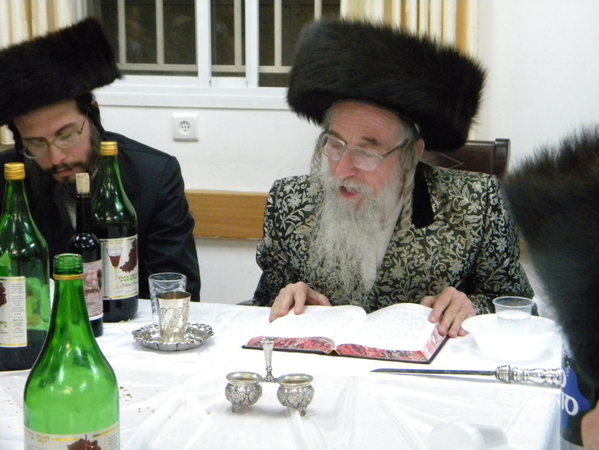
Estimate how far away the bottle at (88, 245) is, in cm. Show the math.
Edge pixels: (76, 174), (102, 335)
True span ≈ 27.5 cm
Span in pixels = √((102 − 76)² + (335 − 174)²) = 163 px
Focal length ≈ 1160 px
Distance from the camera = focal length × true span ÷ span in pixels = 1160 × 27.5 ÷ 163 = 195.7 cm
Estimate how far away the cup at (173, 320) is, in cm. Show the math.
Edge pixels: (173, 290), (178, 342)
True span ≈ 8.5 cm
Span in pixels = √((178 − 173)² + (342 − 290)²) = 52 px
Distance from the camera = focal length × true span ÷ span in pixels = 1160 × 8.5 ÷ 52 = 189.6 cm
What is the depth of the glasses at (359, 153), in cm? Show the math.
Edge pixels: (320, 135), (408, 143)
True span ≈ 17.4 cm
Span in pixels = √((408 − 320)² + (143 − 135)²) = 88 px
Distance from the camera = focal length × true span ÷ span in pixels = 1160 × 17.4 ÷ 88 = 229.4 cm
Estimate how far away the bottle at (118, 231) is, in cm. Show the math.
Edge pixels: (109, 140), (122, 321)
True span ≈ 32.0 cm
Span in pixels = √((122 − 109)² + (321 − 140)²) = 181 px
Distance from the camera = focal length × true span ÷ span in pixels = 1160 × 32.0 ÷ 181 = 205.1 cm
